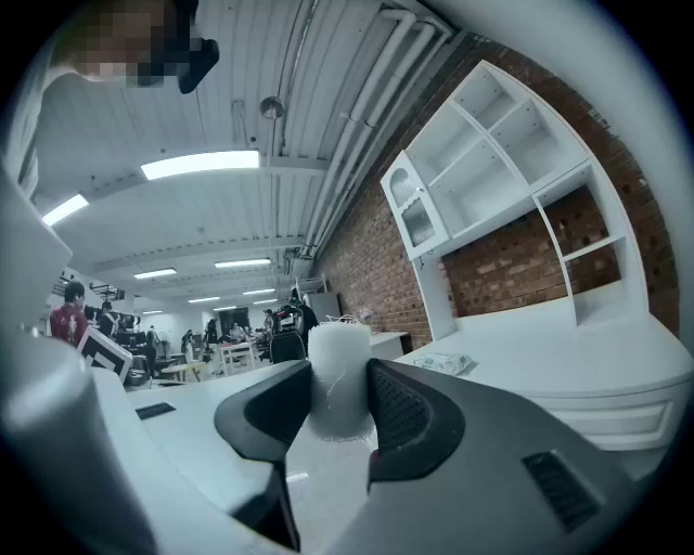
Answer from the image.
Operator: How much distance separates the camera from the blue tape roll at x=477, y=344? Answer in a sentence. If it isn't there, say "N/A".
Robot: N/A
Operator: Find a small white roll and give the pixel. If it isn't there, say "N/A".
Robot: x=337, y=358
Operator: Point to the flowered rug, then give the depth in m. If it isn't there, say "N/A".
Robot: N/A
